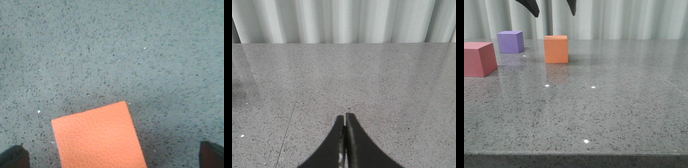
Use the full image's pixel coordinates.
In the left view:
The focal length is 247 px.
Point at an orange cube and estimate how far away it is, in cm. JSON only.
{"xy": [99, 148], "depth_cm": 18.5}
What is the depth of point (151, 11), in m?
0.305
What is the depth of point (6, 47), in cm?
27.7
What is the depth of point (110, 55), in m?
0.281
